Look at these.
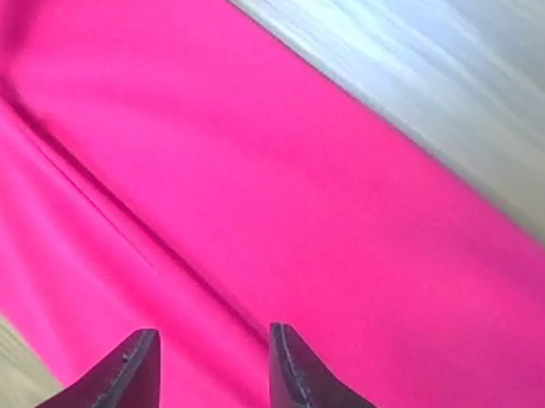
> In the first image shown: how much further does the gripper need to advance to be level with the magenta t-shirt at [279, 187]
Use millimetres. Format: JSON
{"estimate_mm": 106}
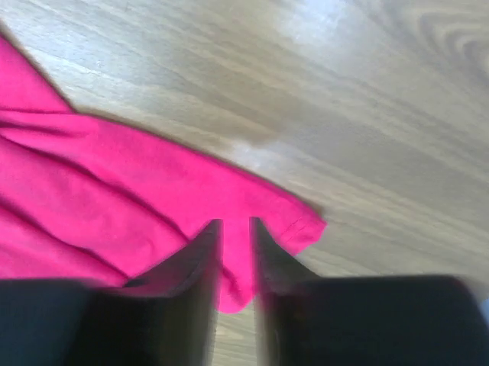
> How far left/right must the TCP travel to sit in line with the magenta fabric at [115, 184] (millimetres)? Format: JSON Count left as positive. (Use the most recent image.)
{"left_mm": 82}
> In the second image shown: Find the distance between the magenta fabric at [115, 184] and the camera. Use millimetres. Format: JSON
{"estimate_mm": 202}
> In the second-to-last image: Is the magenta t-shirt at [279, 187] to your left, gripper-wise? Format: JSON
{"estimate": false}
